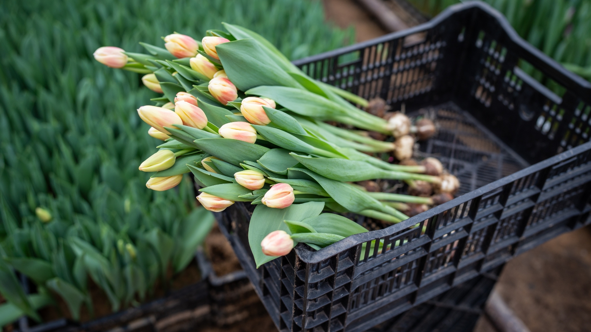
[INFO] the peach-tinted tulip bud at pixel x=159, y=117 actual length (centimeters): 4.9
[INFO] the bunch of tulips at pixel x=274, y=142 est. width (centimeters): 22.7
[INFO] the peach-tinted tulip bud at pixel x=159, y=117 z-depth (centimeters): 75.2
